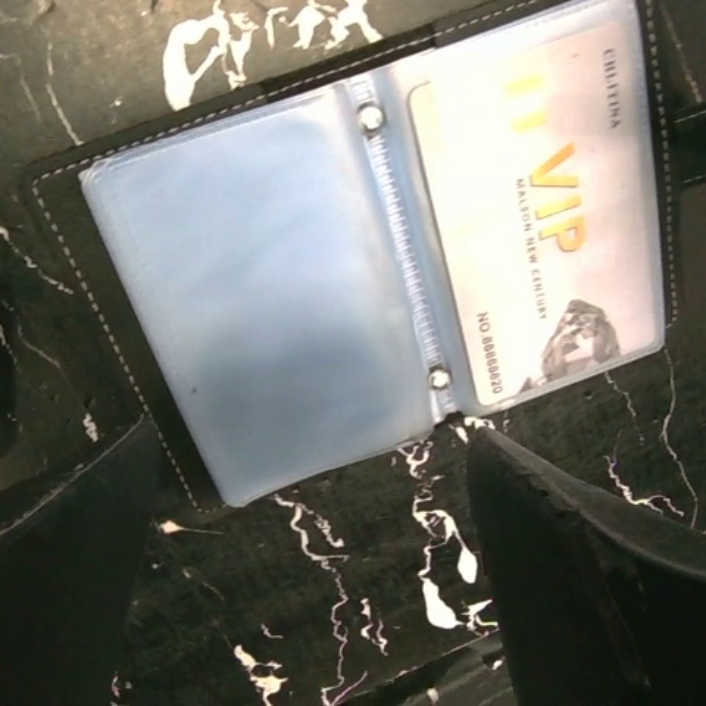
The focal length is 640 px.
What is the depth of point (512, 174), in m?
0.154
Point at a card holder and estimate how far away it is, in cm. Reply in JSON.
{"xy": [383, 234], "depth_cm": 15.8}
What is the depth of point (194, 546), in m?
0.191
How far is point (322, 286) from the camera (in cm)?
16.0
